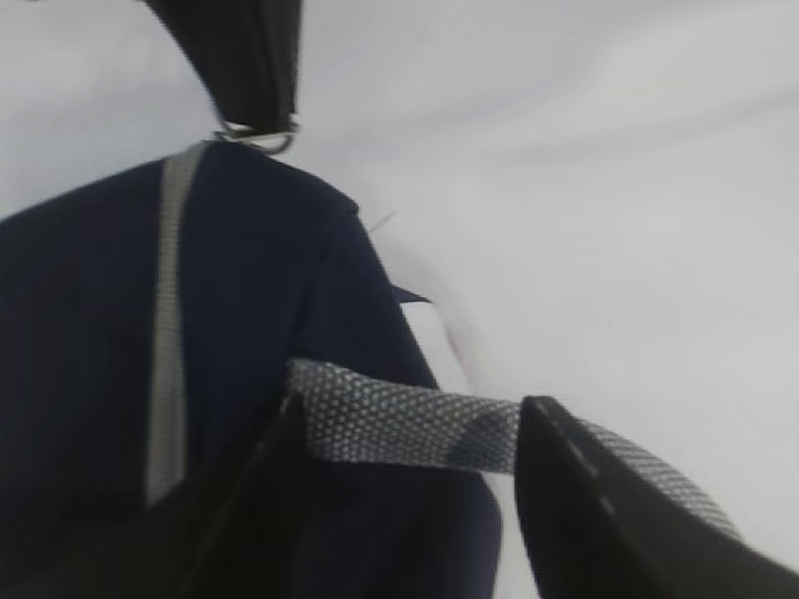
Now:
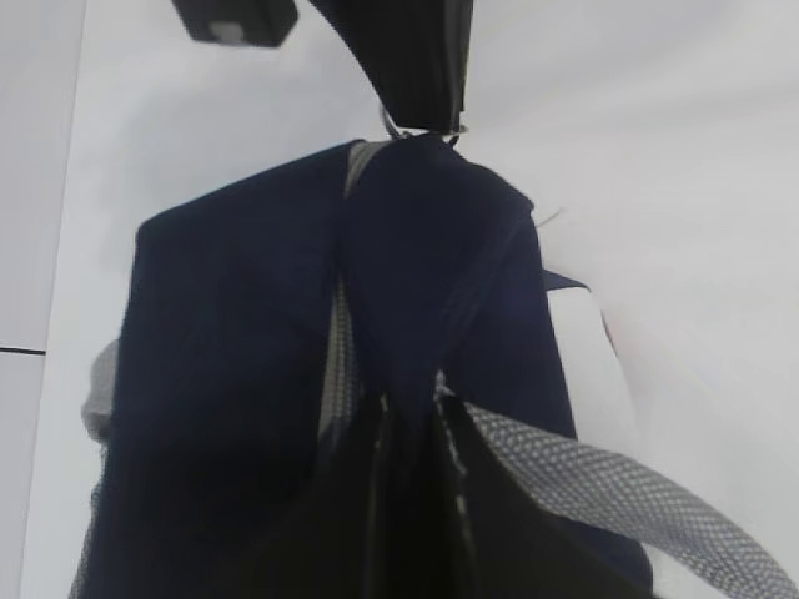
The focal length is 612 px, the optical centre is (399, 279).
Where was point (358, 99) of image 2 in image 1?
hidden
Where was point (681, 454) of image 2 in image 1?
hidden
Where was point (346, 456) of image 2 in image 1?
on the gripper
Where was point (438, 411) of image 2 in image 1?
on the gripper
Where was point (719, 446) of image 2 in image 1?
hidden
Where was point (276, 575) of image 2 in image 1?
on the gripper
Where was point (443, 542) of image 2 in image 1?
on the gripper
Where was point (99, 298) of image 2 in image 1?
out of view
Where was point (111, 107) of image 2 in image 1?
out of view
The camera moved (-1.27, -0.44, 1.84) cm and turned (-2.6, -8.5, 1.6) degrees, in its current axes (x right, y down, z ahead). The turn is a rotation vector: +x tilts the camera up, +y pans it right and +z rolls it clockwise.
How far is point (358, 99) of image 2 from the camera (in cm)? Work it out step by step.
In image 1: hidden, so can't triangulate
Estimated depth ~ 37.9 cm
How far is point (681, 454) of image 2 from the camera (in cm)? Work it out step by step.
In image 1: hidden, so can't triangulate
Estimated depth ~ 26.7 cm
